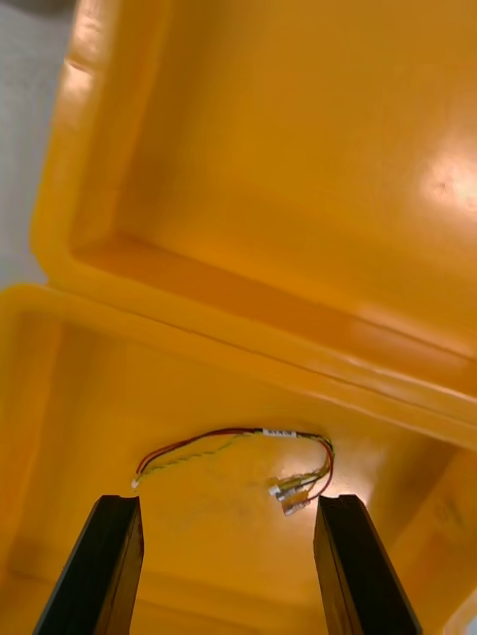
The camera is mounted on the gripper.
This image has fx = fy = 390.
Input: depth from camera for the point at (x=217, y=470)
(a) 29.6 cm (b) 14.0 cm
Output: a
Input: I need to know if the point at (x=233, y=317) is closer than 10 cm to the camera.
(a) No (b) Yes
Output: a
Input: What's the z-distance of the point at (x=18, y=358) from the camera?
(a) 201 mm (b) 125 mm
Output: a
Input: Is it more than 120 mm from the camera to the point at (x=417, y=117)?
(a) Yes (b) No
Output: a
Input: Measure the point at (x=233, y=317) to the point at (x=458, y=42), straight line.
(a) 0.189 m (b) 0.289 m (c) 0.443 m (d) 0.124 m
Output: a
